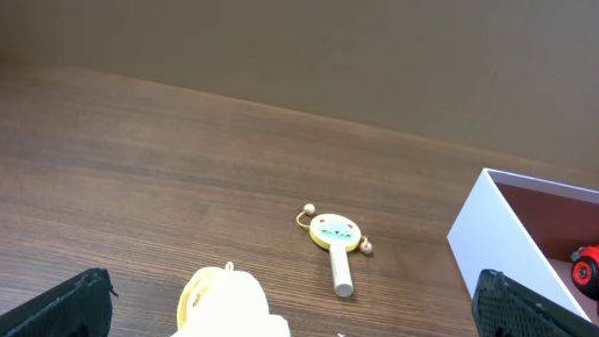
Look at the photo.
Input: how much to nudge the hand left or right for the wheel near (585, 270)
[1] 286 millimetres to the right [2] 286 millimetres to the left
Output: [1]
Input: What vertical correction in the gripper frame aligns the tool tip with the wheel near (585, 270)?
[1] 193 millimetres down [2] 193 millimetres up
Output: [1]
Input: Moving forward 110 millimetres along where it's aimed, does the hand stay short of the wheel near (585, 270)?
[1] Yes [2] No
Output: [1]
